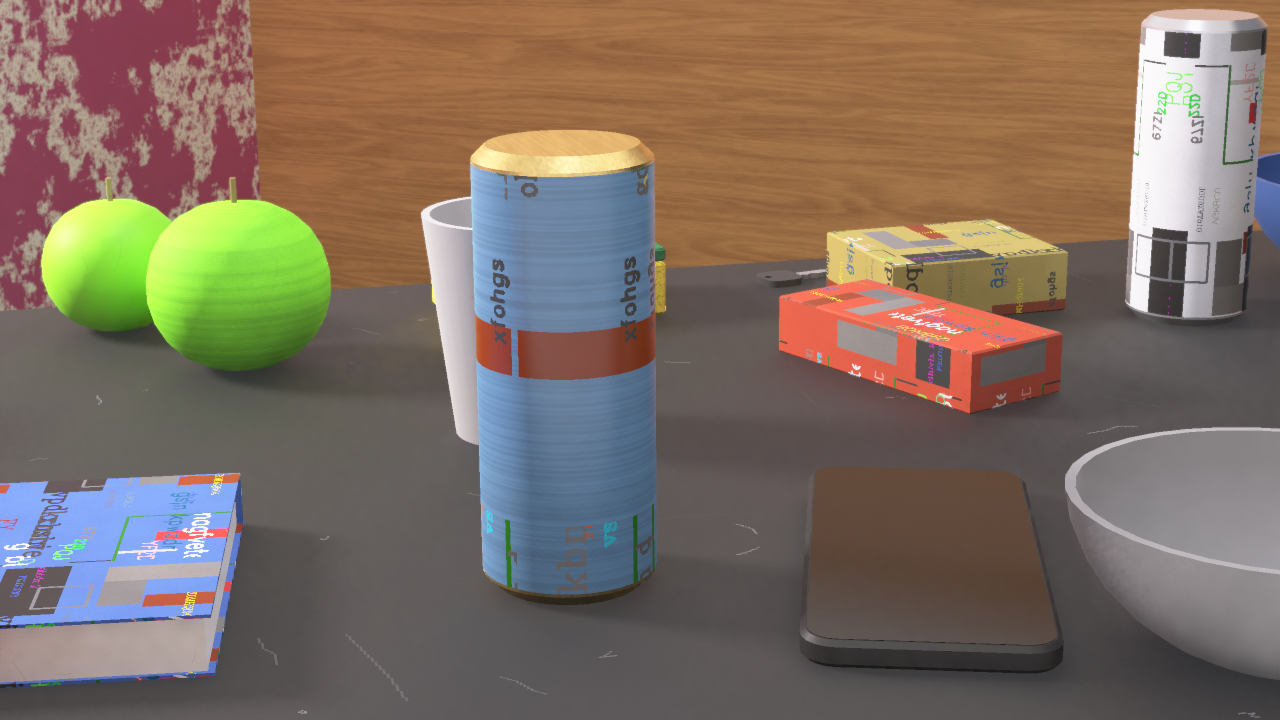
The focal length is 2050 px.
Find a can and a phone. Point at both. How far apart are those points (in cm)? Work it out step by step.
Can: pixel (566, 363), depth ≈ 58.1 cm
Phone: pixel (925, 573), depth ≈ 60.5 cm
Offset across the image ≈ 12.2 cm
Depth offset = 60.5 - 58.1 = 2.4 cm
Distance = √(offset across the image² + depth offset²) = √(12.2² + 2.4²) = 12.4 cm
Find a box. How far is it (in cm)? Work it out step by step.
Pixel: (921, 345)
Edge pixels: (779, 308), (1059, 385)
Size in pixels = √((1059 - 779)² + (385 - 308)²) = 290 px
Actual size ≈ 12.4 cm
Depth = focal length · actual size / size in pixels = 2050 · 12.4 / 290 = 87.7 cm
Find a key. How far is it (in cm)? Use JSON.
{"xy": [786, 278], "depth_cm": 98.2}
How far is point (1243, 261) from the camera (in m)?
0.901
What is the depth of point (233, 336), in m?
0.816
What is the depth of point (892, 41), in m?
4.145
